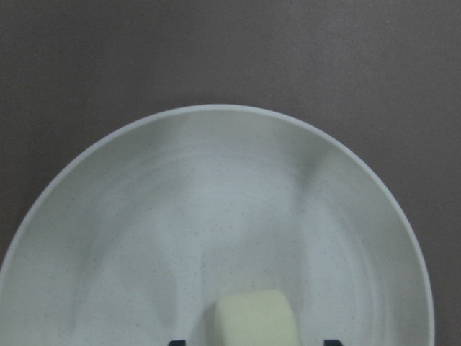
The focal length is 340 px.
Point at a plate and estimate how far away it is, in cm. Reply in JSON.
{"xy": [217, 202], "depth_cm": 17.7}
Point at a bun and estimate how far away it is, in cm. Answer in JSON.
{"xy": [256, 316], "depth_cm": 15.7}
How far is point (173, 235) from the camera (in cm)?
17.3
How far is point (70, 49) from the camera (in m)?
0.183
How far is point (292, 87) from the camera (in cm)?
19.2
